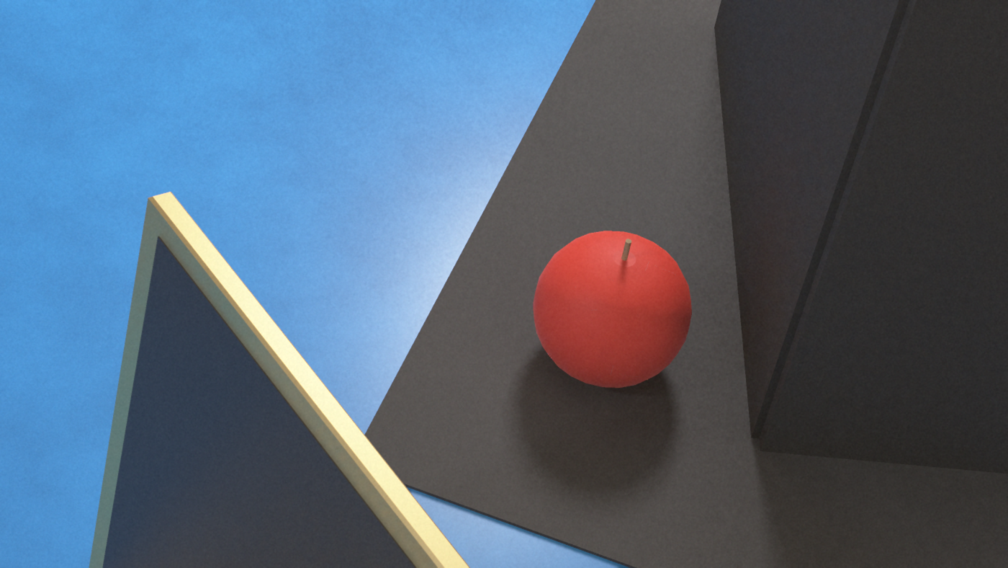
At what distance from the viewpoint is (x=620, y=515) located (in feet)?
2.65

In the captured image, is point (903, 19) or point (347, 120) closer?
point (903, 19)

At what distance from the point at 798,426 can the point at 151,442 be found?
11.67 inches

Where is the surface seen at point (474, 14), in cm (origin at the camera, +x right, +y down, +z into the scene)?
(-1.5, -13.7, 101.8)

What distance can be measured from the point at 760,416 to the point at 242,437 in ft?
0.99

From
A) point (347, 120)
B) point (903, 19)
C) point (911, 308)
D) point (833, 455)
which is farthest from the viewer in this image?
point (347, 120)

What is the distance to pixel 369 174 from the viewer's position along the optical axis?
0.93m

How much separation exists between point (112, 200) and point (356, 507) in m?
0.38

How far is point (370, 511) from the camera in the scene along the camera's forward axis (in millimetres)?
547

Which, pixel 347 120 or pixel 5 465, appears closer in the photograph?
pixel 5 465

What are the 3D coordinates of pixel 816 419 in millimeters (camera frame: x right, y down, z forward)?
(128, 56, 825)

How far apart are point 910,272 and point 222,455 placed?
289 mm

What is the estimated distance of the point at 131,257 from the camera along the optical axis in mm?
874

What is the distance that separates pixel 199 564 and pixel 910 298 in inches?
11.69

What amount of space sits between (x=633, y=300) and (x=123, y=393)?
0.778 ft

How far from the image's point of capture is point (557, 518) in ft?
2.64

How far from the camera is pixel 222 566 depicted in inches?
24.82

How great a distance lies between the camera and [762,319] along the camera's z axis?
2.771ft

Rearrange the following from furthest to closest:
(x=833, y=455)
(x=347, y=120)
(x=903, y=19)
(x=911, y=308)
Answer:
1. (x=347, y=120)
2. (x=833, y=455)
3. (x=911, y=308)
4. (x=903, y=19)

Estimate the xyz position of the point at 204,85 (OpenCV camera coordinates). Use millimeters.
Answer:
(-143, -95, 956)

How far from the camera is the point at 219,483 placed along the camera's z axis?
0.62 meters

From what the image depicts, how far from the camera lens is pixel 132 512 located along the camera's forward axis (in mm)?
676

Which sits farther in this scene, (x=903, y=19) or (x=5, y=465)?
(x=5, y=465)
